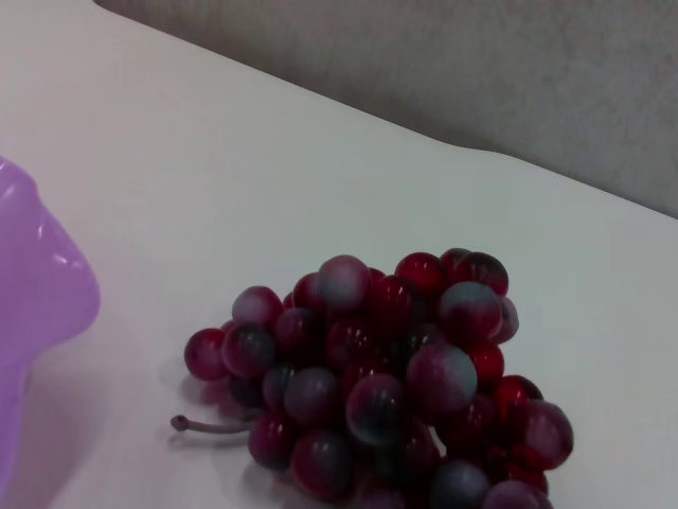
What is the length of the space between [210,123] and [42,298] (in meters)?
0.252

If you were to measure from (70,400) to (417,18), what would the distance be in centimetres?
38.9

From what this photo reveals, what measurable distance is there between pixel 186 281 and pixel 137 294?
0.079 feet

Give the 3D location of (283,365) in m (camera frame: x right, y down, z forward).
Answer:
(-0.021, 0.037, 0.218)

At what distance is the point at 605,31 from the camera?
449mm

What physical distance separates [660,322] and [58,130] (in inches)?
14.36

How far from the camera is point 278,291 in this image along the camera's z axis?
305mm

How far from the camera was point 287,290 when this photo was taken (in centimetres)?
30.7

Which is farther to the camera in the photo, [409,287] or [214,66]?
[214,66]

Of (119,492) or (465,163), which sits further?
(465,163)

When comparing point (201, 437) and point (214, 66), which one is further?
point (214, 66)

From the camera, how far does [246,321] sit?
228 millimetres

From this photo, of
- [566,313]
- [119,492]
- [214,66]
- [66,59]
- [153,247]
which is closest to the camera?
[119,492]

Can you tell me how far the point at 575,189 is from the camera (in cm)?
49.6

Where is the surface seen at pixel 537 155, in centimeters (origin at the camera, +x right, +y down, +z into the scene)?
(15.4, -8.1, 52.0)

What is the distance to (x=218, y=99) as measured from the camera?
474mm

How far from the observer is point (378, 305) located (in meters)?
0.208

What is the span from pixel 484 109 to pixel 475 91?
0.016 metres

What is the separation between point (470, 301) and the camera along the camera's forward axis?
0.649 ft

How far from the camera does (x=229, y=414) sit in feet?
0.777

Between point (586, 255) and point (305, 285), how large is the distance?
248 millimetres

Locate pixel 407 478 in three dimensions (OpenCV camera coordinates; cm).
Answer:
(1.8, 6.5, 18.9)

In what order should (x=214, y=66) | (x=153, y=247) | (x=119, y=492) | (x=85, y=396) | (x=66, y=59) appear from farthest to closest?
(x=214, y=66) > (x=66, y=59) > (x=153, y=247) > (x=85, y=396) > (x=119, y=492)
